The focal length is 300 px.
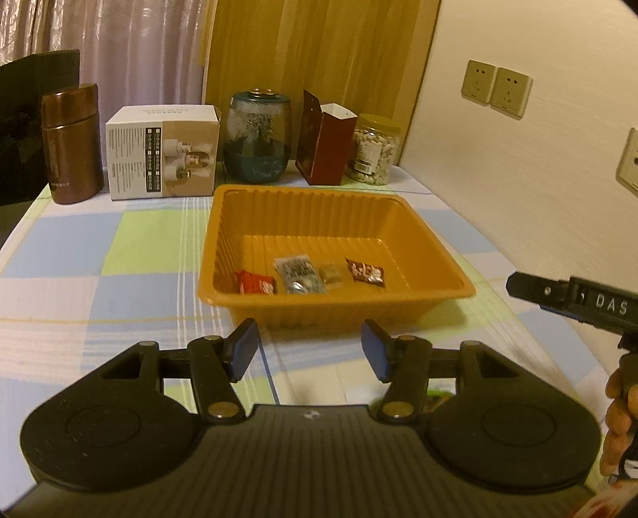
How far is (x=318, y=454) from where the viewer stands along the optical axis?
47 millimetres

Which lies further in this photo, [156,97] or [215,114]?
[156,97]

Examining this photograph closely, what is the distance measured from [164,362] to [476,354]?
0.340ft

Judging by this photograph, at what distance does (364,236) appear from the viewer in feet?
1.44

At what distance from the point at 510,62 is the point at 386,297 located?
52.8cm

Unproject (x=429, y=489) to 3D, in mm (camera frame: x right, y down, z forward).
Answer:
(20, 41, 36)

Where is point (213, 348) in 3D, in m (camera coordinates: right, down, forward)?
(-0.033, 0.033, 0.094)

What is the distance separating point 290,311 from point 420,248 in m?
0.20

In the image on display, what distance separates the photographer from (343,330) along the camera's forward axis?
0.967 ft

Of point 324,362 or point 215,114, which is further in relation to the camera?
point 215,114

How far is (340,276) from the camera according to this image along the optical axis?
0.35m

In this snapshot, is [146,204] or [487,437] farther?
[146,204]

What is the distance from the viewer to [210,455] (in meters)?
0.04

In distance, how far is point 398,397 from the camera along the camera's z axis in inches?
2.57

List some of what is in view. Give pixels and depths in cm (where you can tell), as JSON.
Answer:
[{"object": "brown flask", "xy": [72, 143], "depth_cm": 33.4}, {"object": "clear grey packet", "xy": [299, 274]}, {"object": "green packet", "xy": [437, 393], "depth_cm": 21.3}, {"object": "red carton", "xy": [325, 145], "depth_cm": 51.4}, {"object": "orange plastic tray", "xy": [303, 207], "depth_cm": 40.0}, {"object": "brown-and-white wrapper", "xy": [365, 271], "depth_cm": 35.8}]

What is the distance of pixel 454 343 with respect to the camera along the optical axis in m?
0.30

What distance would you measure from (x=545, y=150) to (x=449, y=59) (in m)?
0.32

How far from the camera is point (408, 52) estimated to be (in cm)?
56.3
